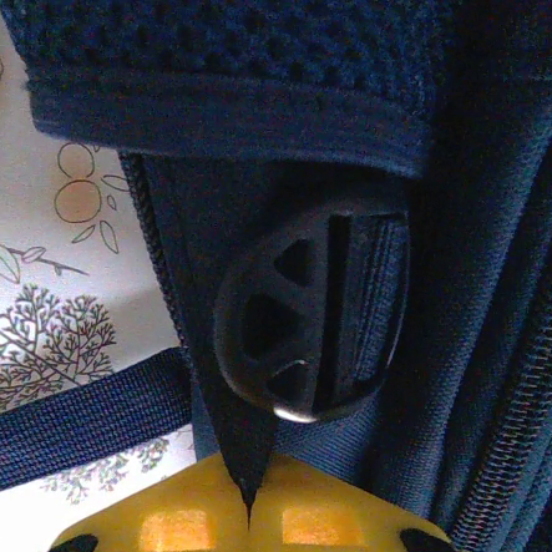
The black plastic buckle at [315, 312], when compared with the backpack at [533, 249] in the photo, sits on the left.
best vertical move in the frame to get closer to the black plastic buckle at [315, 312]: up
